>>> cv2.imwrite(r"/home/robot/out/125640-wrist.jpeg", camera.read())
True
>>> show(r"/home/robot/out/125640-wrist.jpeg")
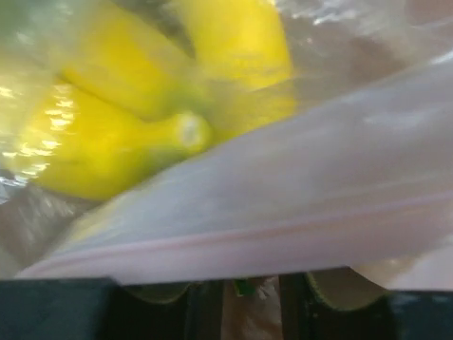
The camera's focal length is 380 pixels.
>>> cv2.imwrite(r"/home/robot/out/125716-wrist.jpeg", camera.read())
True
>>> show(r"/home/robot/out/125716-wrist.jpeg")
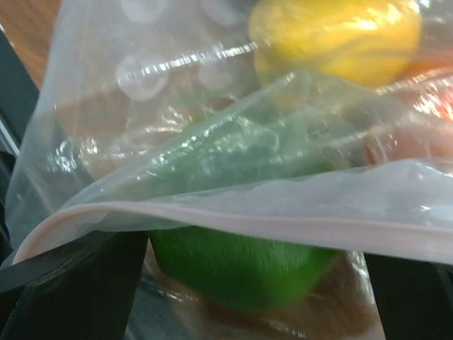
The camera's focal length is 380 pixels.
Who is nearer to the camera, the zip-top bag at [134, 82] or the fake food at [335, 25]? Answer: the fake food
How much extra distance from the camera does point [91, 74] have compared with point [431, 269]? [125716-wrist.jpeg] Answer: 99 millimetres
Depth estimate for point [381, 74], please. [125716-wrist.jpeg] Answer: 160 millimetres
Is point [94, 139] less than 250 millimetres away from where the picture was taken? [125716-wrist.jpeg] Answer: yep
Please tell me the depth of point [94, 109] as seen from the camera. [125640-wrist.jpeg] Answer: 154 millimetres
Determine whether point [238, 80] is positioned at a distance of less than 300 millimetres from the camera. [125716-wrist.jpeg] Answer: yep
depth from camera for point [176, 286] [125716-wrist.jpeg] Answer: 166 millimetres
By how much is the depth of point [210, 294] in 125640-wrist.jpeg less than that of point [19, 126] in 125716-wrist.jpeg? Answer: 98 millimetres
